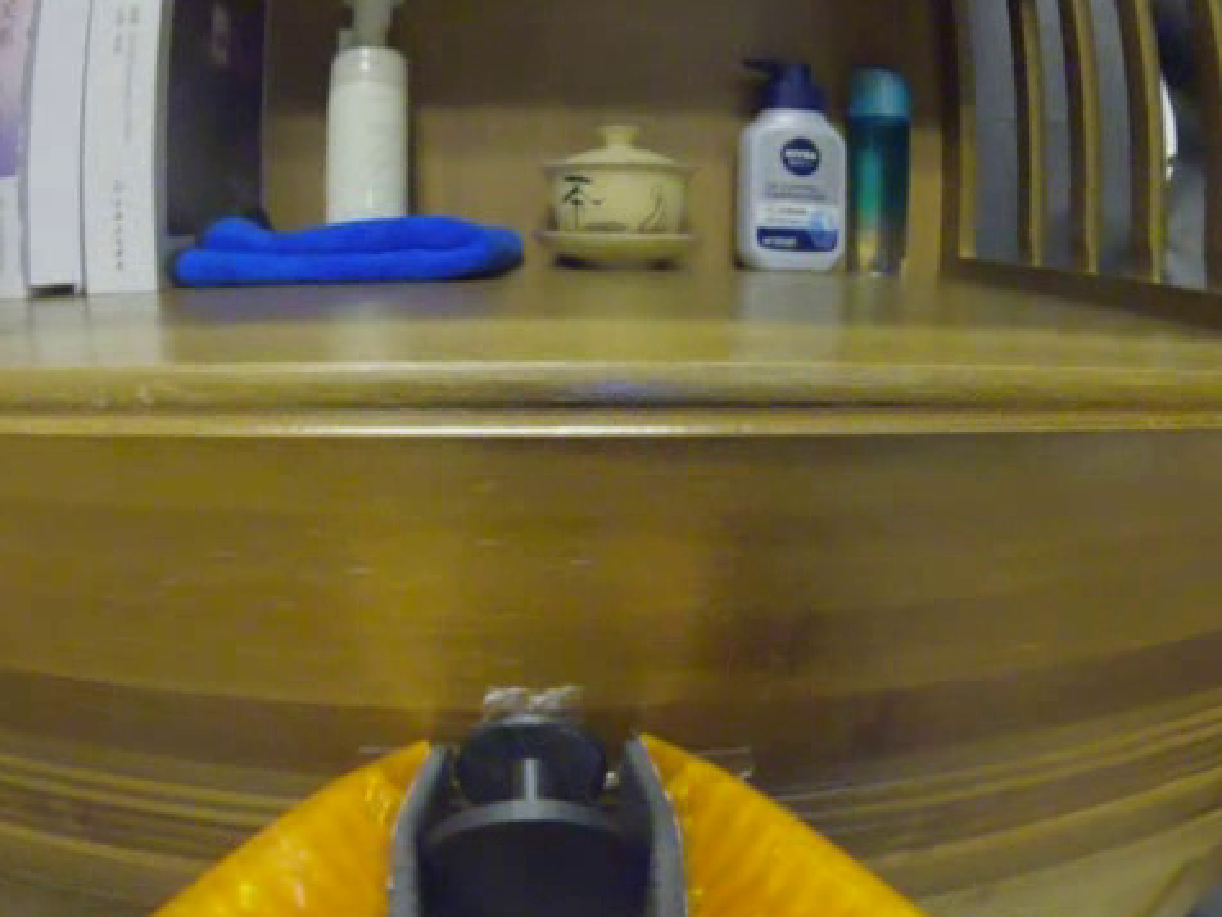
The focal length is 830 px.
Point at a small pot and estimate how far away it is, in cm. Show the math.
Location: (609, 186)
Endpoints: (550, 178), (689, 178)
Size in pixels = 689 - 550 = 139 px
Physical size ~ 6.9 cm
Depth = focal length * physical size / size in pixels = 830 * 6.9 / 139 = 41.2 cm
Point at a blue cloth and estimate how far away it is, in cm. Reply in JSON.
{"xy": [414, 242], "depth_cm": 33.3}
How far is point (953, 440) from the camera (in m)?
0.131
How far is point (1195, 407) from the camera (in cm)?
13.5
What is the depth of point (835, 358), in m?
0.146
